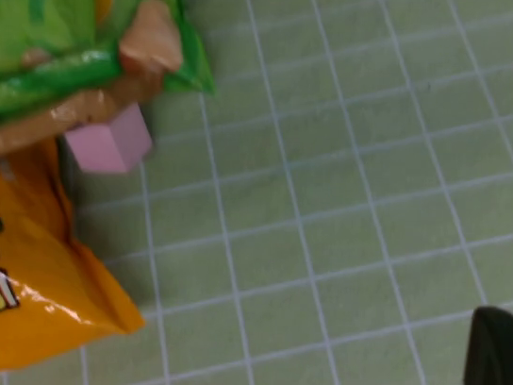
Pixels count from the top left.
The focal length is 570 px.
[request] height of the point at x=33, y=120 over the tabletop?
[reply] 7 centimeters
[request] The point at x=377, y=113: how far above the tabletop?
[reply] 0 centimeters
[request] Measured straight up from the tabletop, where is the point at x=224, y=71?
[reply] 0 centimeters
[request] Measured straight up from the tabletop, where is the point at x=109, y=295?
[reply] 3 centimeters
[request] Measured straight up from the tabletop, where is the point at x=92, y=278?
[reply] 3 centimeters
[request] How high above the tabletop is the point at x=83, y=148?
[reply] 3 centimeters
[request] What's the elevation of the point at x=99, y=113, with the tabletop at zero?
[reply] 7 centimeters
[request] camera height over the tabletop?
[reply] 35 centimeters
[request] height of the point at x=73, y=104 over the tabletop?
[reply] 8 centimeters
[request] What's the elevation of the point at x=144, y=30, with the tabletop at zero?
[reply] 5 centimeters
